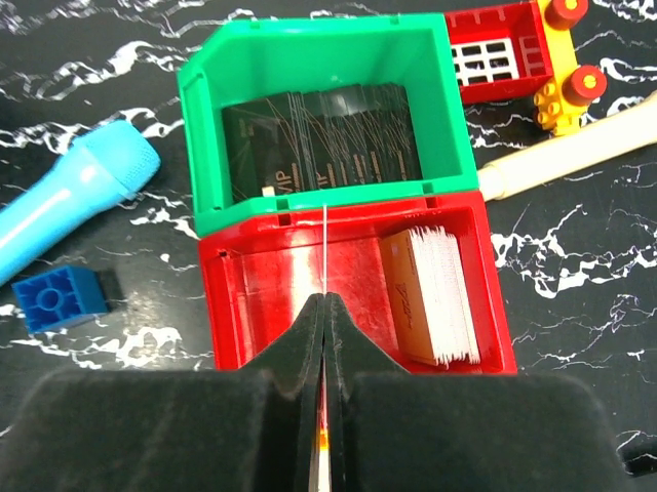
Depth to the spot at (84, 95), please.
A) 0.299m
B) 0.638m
A
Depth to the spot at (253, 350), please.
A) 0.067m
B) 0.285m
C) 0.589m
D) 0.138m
B
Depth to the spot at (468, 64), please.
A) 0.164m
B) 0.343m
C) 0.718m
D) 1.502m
B
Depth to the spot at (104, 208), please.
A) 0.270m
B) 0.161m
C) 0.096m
A
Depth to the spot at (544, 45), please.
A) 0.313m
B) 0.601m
A
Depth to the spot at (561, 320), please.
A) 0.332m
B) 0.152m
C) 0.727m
A
